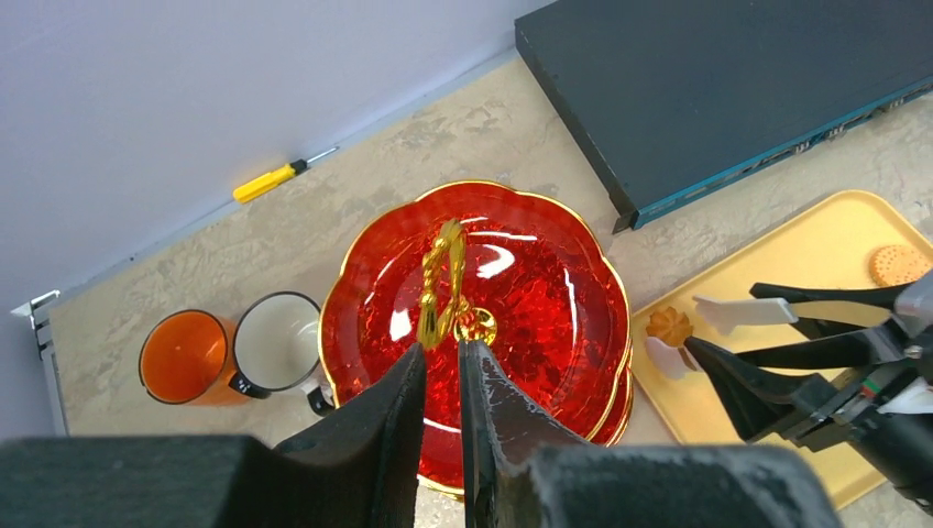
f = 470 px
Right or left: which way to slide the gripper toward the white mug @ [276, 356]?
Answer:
Left.
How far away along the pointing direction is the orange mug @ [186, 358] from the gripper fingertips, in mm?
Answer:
Roughly 170 mm.
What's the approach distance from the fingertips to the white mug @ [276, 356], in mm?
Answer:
Roughly 160 mm.
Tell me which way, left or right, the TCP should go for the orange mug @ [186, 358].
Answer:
Left.
